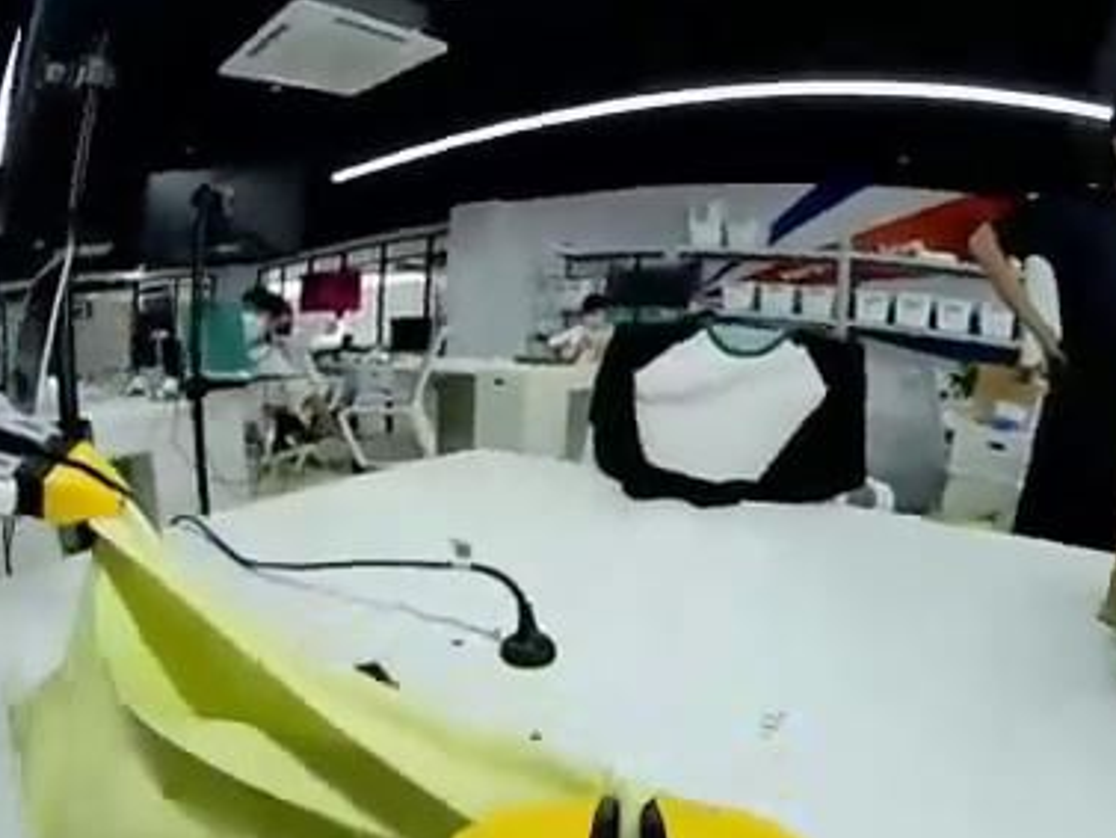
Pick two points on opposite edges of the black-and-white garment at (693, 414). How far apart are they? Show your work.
Real size ≈ 44.3 cm
Edges: (593, 414), (862, 414)
Apparent size = 862 − 593 = 269 px
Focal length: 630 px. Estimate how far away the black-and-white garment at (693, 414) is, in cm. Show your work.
Depth = focal length × real size / apparent size = 630 × 44.3 / 269 = 103.8 cm
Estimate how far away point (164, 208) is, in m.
1.426
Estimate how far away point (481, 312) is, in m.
6.103
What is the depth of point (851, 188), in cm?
443.5
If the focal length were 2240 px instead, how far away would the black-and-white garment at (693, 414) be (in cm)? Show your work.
Depth = focal length × real size / apparent size = 2240 × 44.3 / 269 = 368.9 cm
